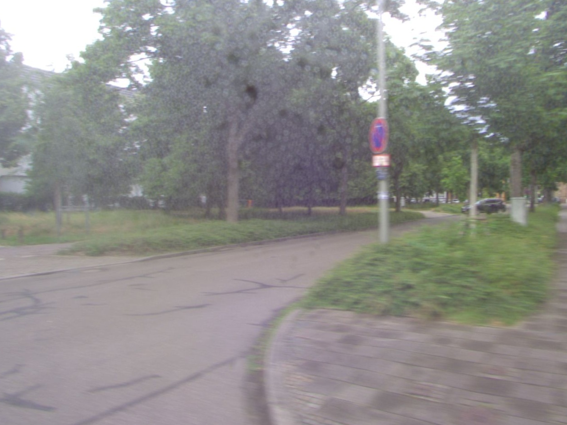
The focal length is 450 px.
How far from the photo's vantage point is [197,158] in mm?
25566

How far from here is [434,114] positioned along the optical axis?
35.4 feet

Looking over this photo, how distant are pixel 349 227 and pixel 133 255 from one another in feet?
48.2

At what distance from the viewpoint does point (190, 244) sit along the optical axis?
595 inches

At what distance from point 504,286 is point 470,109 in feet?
18.9

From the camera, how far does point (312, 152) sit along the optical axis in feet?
104

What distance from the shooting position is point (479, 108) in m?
9.88

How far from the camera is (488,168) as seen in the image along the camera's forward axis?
2751 inches

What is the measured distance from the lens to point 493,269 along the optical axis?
554cm

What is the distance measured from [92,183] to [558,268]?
3910cm

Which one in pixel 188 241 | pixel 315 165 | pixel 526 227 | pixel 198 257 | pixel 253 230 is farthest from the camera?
pixel 315 165

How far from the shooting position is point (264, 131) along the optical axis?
86.1ft

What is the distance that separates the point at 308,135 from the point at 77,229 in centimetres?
1232

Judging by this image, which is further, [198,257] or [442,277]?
[198,257]

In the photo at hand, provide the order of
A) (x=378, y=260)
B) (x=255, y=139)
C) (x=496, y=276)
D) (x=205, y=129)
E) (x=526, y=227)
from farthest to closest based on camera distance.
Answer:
(x=255, y=139), (x=205, y=129), (x=526, y=227), (x=378, y=260), (x=496, y=276)

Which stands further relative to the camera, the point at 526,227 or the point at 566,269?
the point at 526,227

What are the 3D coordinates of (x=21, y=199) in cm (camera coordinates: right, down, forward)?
(-2267, -113, 3959)

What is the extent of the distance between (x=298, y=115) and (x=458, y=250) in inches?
568

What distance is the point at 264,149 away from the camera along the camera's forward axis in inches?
987

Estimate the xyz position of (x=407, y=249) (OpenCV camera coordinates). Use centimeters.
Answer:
(195, 56, 698)

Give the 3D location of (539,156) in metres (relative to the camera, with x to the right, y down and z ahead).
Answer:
(15.66, -3.33, 26.60)

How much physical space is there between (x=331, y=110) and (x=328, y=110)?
39 centimetres

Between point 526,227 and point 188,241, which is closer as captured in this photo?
point 526,227
